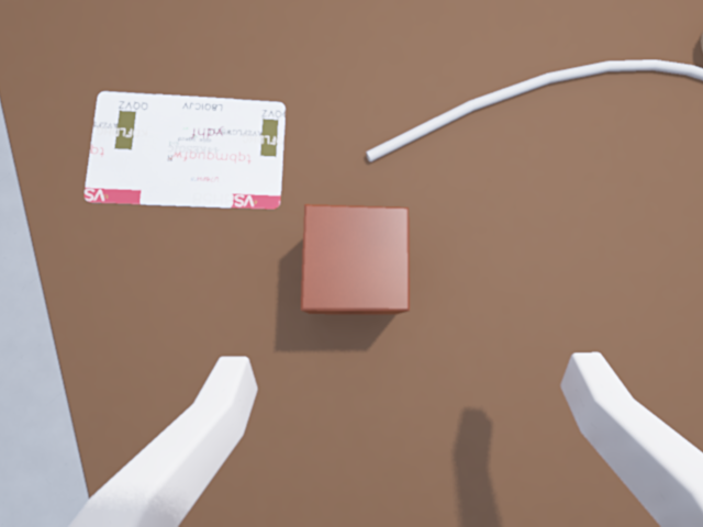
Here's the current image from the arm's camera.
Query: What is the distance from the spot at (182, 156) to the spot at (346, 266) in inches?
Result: 4.1
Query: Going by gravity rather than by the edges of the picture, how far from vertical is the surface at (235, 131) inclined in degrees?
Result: 90
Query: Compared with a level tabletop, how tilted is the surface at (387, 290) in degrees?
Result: 0
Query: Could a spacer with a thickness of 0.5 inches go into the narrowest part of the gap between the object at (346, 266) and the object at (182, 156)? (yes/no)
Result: yes
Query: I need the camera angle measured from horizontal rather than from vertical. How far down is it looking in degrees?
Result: 81
